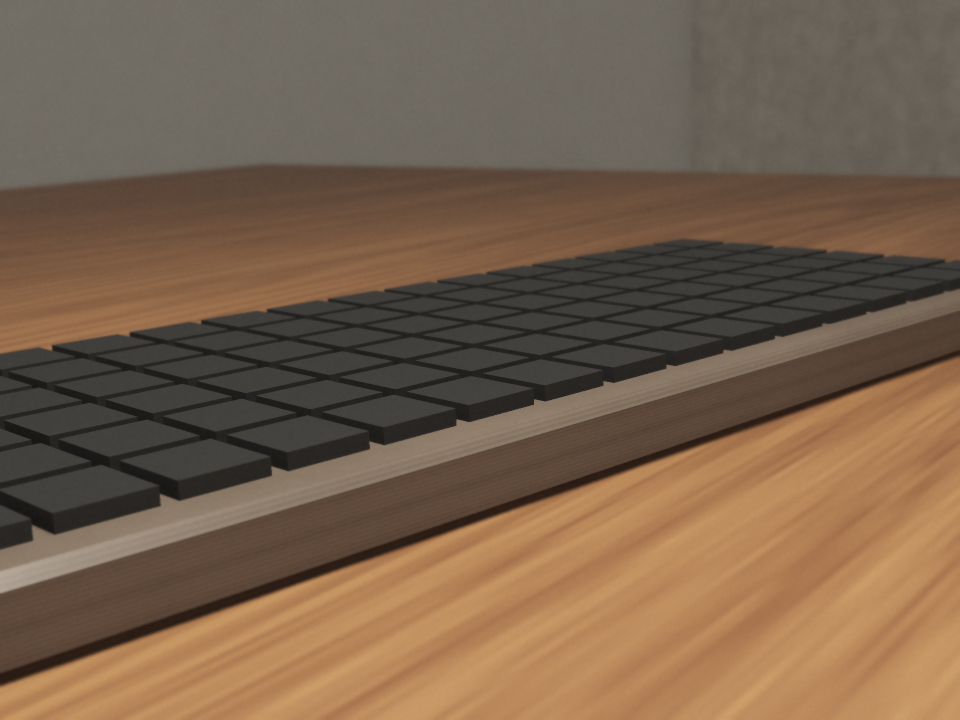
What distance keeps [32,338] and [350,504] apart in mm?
228

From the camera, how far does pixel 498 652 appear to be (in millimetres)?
172

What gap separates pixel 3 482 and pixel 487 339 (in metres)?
0.118

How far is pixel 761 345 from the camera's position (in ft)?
0.940

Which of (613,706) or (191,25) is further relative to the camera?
(191,25)

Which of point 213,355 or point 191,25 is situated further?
point 191,25

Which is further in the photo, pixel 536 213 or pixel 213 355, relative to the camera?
pixel 536 213

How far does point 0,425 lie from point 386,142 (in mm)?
3774

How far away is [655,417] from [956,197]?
539 mm

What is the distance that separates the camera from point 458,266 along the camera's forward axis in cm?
52.2

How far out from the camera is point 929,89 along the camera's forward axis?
3367mm

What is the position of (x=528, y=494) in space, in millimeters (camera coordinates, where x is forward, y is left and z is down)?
(229, -8, 23)

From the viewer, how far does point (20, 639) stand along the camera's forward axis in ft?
0.546

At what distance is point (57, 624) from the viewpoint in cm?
17.0

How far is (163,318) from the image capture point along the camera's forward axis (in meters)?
0.425

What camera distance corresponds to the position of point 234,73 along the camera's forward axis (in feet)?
12.238

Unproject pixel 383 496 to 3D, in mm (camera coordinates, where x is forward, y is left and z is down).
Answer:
(206, 15, 21)

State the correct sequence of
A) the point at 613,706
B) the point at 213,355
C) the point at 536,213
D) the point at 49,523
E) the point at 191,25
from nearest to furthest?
the point at 613,706 → the point at 49,523 → the point at 213,355 → the point at 536,213 → the point at 191,25

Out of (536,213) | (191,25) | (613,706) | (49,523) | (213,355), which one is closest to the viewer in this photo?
(613,706)

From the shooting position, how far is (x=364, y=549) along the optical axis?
0.204 meters

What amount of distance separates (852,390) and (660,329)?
0.154 ft

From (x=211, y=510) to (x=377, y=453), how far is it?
3.4 cm

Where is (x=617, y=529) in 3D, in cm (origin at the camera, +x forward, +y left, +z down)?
(21.6, -2.2, 2.7)
